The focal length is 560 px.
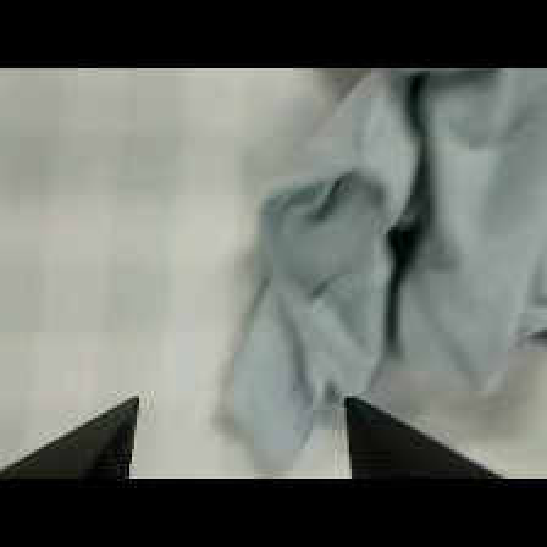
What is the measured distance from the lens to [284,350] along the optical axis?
0.347m

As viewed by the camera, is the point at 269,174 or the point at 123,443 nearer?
the point at 123,443

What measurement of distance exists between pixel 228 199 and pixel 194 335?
9.1cm

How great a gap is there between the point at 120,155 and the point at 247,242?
0.104 m

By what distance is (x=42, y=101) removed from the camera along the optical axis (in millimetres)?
375

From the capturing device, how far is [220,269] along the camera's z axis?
13.99 inches

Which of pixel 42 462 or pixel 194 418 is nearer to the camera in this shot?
pixel 42 462

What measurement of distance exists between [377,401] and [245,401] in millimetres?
81

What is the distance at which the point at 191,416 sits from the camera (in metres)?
0.345

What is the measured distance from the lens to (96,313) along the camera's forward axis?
0.356 meters

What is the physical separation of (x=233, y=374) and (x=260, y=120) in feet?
0.550

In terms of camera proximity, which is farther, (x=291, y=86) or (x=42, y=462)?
(x=291, y=86)

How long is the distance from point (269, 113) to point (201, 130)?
0.153ft

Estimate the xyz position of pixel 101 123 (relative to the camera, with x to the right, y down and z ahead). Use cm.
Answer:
(-9.1, -12.0, 37.3)

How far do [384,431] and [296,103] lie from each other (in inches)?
10.58

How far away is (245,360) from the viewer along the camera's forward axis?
34.7 cm

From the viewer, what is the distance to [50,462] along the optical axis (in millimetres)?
139

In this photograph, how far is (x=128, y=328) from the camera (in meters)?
0.354

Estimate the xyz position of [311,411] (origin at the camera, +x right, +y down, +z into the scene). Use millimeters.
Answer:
(45, 66, 342)

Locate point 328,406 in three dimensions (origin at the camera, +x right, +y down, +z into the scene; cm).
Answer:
(5.6, 6.3, 34.2)

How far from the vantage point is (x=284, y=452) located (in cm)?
34.0
